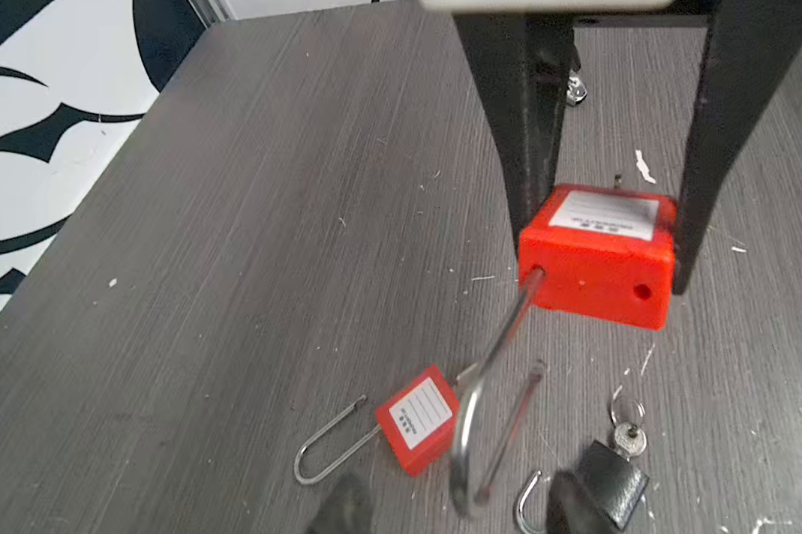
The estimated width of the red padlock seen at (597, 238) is 1.5 inches.
